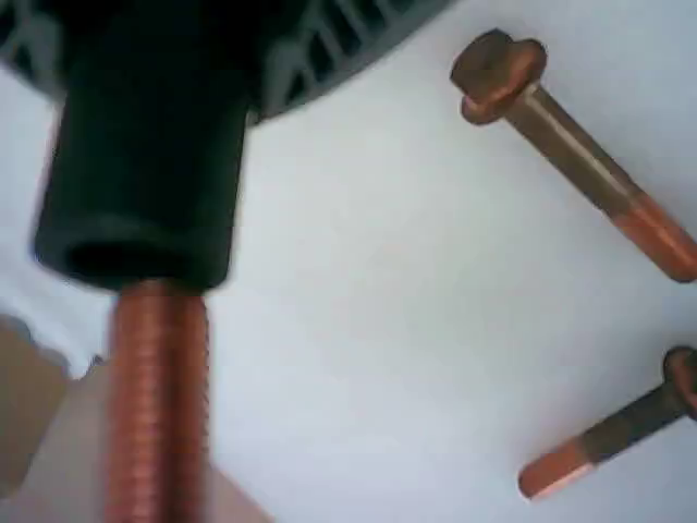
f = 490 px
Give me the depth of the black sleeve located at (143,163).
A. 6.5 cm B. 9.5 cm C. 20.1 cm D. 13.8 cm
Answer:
A
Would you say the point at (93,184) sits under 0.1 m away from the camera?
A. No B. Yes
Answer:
B
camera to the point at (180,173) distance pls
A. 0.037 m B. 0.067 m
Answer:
B
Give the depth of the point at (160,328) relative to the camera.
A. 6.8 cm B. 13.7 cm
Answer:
A
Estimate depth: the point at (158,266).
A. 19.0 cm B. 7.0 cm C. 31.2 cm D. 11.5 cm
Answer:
B
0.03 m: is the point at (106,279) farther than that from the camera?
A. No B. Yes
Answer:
B
